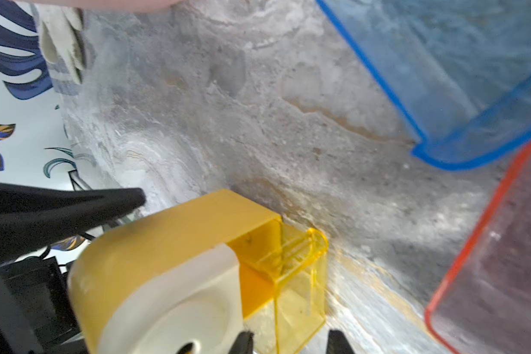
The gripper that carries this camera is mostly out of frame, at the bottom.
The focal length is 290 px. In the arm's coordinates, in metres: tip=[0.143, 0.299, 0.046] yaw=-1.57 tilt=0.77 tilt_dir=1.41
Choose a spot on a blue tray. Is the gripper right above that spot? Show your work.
Blue tray: at (496, 26)
Spot straight below the gripper: (359, 288)
Gap right in the image ≈ 0.031 m
Gap up in the image ≈ 0.090 m
Image right, in the arm's axes = (cos(yaw), sin(yaw)) = (cos(-1.57), sin(-1.57)) = (0.001, -1.000)
Image up, in the arm's axes = (-sin(yaw), cos(yaw)) = (1.000, 0.001)
Move = gap right × image right + gap up × image up = 0.031 × (0.001, -1.000) + 0.090 × (1.000, 0.001) = (0.090, -0.031) m
Goal = tip + move = (0.143, 0.299) + (0.090, -0.031) = (0.233, 0.268) m
Distance to move = √(0.090² + (-0.031)²) = 0.095 m
Lined up (within 0.02 m)? 0.095 ≥ 0.02, so no
